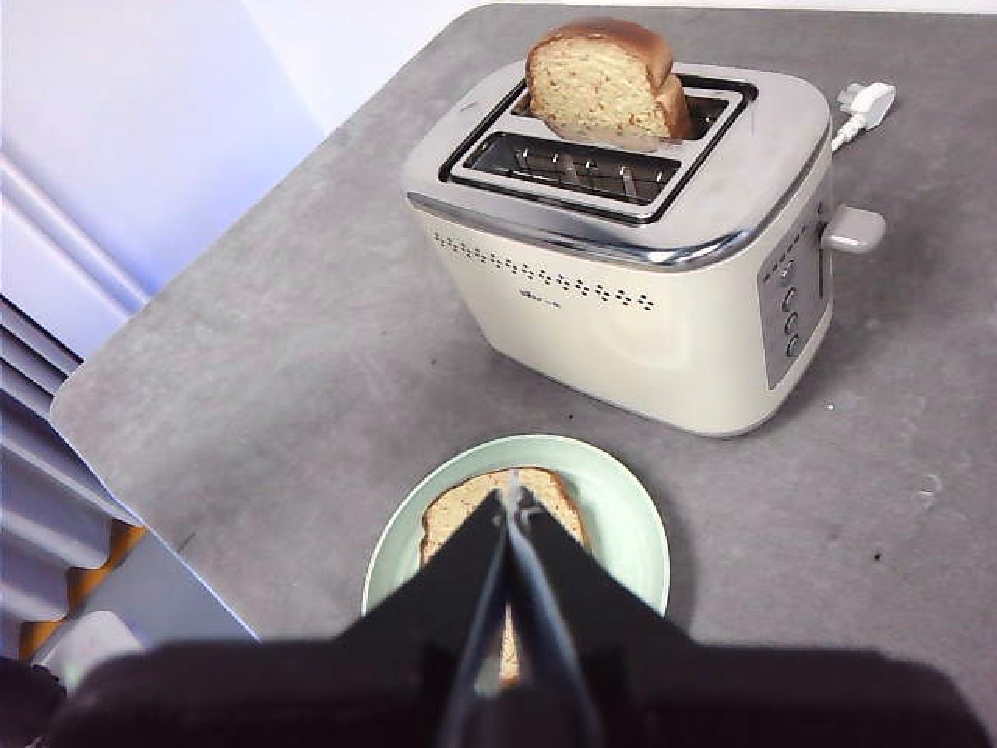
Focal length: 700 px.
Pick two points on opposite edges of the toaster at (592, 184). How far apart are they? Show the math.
Real size ≈ 28.5 cm
Edge pixels: (450, 109), (830, 310)
Size in the image = sqrt((830 - 450)^2 + (310 - 109)^2) = 430 px
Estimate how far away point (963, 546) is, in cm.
38.5
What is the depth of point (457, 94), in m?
0.889
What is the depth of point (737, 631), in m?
0.398
